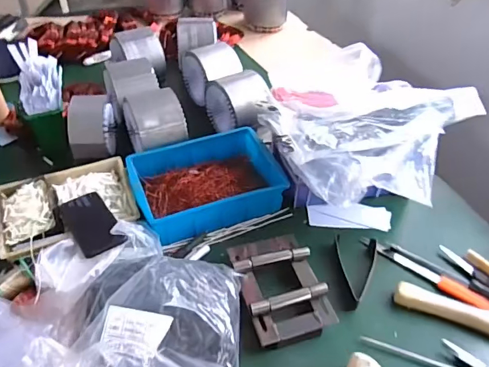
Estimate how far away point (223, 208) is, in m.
0.86
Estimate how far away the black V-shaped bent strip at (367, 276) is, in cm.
76.8
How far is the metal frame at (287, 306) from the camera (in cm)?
73.7
